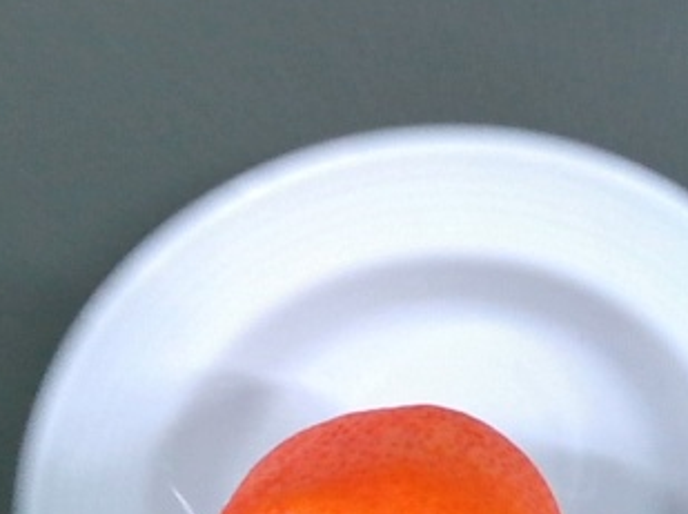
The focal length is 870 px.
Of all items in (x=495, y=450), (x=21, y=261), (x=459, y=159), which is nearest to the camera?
(x=495, y=450)

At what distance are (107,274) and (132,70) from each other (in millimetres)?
59

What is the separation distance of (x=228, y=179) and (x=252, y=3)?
49 mm

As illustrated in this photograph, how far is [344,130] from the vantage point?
0.25 m

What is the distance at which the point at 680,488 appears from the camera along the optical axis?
227 mm

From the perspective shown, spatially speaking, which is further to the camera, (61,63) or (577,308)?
(61,63)

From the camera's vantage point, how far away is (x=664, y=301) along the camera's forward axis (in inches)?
8.60

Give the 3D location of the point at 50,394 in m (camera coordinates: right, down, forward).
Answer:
(-0.076, 0.036, 0.232)

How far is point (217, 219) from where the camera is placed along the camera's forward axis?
0.750 ft

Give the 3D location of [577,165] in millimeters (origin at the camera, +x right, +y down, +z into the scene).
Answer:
(59, -23, 213)

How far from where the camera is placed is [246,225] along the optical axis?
0.757ft

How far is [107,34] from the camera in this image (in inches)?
9.71

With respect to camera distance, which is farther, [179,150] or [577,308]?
[179,150]

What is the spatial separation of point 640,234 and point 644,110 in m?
0.05

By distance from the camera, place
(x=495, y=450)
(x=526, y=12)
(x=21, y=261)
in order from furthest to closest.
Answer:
(x=21, y=261)
(x=526, y=12)
(x=495, y=450)

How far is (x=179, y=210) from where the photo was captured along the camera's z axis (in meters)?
0.25

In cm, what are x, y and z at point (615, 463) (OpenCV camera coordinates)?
(7.6, 5.8, 23.1)

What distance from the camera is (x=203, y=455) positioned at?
24.9 cm

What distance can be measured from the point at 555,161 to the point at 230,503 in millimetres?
118

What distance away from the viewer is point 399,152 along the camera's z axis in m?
0.22

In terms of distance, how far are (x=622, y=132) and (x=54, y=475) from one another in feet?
0.60

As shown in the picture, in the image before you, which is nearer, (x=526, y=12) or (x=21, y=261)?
(x=526, y=12)
